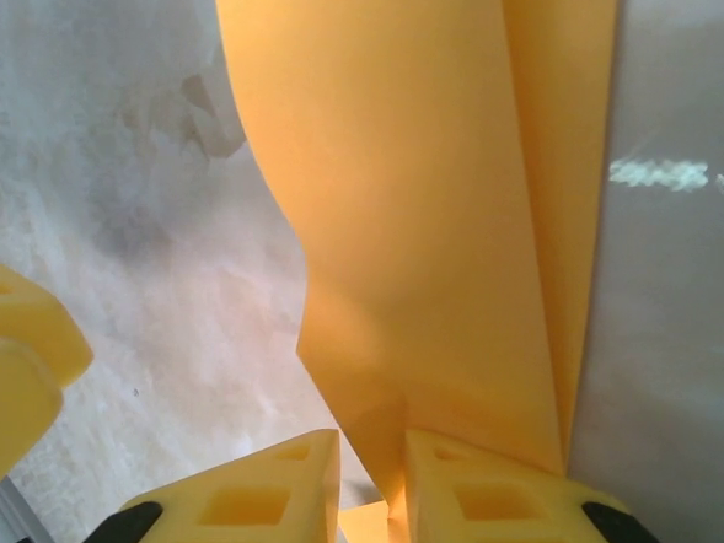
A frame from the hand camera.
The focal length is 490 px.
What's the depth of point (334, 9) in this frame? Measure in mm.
79

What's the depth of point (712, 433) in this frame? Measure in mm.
60

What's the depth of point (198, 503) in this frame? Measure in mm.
64

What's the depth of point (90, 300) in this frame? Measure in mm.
192

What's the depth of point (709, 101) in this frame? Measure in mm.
53

